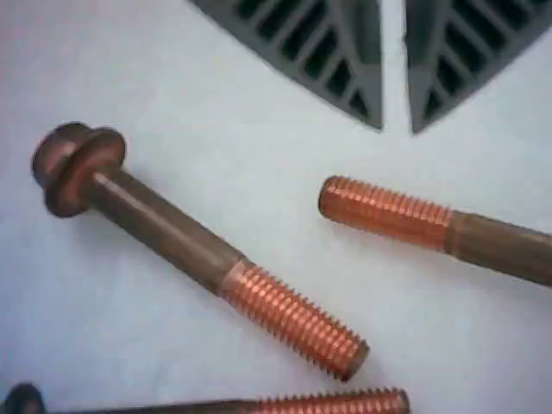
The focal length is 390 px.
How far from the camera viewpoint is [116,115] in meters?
0.18

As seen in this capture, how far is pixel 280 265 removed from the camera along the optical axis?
19.9 centimetres

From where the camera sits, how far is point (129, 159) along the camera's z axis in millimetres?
183

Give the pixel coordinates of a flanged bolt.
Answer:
[199, 260]

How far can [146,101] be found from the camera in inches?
6.88

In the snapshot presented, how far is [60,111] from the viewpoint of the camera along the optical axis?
17.4 cm

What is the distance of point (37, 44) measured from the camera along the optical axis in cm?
16.5
